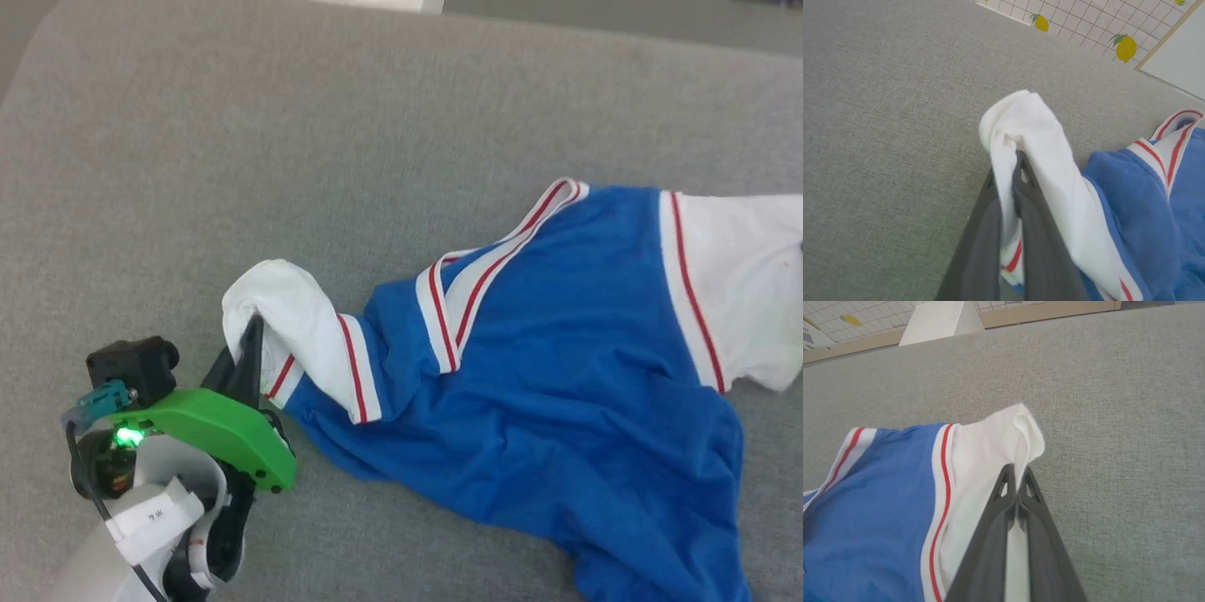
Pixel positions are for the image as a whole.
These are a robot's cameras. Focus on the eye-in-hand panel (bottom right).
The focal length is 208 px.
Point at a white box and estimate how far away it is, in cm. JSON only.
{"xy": [937, 319], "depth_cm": 67.9}
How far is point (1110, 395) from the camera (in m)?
0.169
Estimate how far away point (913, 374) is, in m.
0.257
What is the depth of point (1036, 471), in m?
0.160
